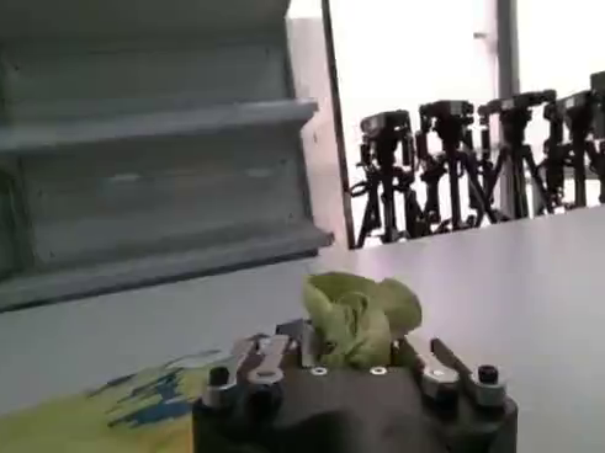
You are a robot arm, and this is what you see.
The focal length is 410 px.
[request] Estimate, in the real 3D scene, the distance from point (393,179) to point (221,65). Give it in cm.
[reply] 69.6 cm
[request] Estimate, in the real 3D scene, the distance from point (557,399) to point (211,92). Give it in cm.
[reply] 136.9 cm
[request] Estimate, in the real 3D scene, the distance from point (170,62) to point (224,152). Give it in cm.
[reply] 33.7 cm
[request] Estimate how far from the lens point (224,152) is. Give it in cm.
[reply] 139.1 cm
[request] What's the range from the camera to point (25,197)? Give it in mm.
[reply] 1276 mm
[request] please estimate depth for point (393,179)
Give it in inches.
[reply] 51.8 in
